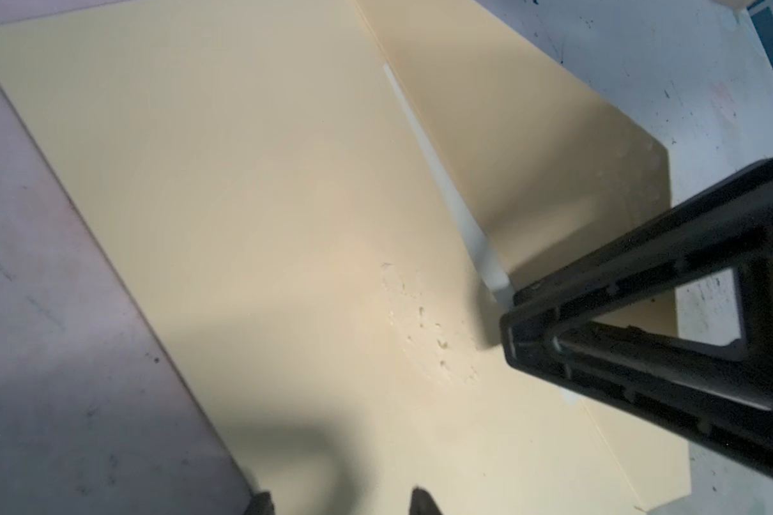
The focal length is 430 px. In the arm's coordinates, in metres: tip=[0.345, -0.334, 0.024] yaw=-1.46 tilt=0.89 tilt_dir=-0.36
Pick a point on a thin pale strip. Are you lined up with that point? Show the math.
Thin pale strip: pixel (438, 176)
Where the gripper would land if lowered vertically: (309, 501)
Error right in the picture ≈ 0.046 m
Error up in the picture ≈ 0.091 m
Picture right, in the arm's axes = (cos(yaw), sin(yaw)) = (cos(-1.46), sin(-1.46)) = (0.111, -0.994)
Picture up, in the arm's axes = (-sin(yaw), cos(yaw)) = (0.994, 0.111)
Move = error right · picture right + error up · picture up = 0.046 · (0.111, -0.994) + 0.091 · (0.994, 0.111) = (0.096, -0.036) m
Target = tip + move = (0.345, -0.334) + (0.096, -0.036) = (0.441, -0.370) m
Distance to move = √(0.096² + (-0.036)²) = 0.103 m
Lined up (within 0.02 m)? 0.103 ≥ 0.02, so no
